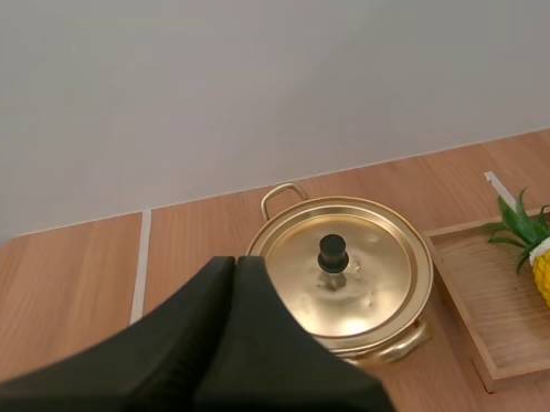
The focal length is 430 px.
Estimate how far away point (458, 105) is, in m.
0.551
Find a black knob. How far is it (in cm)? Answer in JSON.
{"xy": [334, 259], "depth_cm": 36.5}
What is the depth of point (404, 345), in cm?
30.5
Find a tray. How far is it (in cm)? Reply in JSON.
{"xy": [520, 344], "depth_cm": 37.6}
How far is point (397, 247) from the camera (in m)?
0.398
